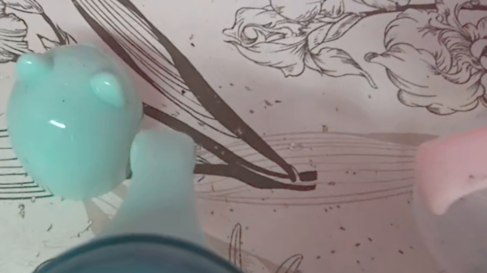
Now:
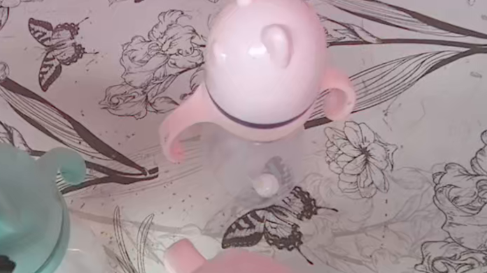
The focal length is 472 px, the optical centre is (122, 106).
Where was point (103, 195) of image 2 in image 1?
[215, 197]
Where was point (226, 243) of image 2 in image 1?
out of view
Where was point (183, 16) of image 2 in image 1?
out of view
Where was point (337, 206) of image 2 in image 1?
out of view
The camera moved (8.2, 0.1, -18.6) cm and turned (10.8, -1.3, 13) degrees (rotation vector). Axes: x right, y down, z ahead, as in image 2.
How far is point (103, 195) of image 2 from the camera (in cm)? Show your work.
Match in image 1: (215, 197)
Lens distortion: small, but non-square pixels can throw off triangulation
Depth by eye ~ 40.9 cm
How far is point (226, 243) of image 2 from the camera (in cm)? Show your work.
Match in image 1: out of view, so can't triangulate
Depth by eye ~ 37.2 cm
